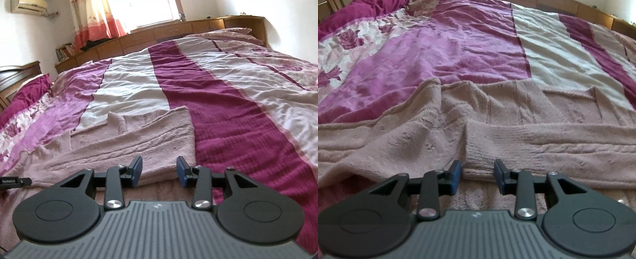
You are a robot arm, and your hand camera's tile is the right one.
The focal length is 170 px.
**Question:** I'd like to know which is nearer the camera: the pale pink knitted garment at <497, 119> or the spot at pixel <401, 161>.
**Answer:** Going with the spot at pixel <401, 161>.

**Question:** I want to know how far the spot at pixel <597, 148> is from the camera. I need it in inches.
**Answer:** Its depth is about 7.2 in.

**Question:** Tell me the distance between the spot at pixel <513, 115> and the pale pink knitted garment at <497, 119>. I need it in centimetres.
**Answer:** About 2.7 cm, straight-line.

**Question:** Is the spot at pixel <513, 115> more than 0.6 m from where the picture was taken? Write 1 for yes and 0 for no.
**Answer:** 0

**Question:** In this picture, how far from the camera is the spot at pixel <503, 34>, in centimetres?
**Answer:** It's roughly 48.4 cm from the lens.

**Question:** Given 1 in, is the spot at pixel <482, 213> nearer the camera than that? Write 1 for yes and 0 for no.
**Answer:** 0

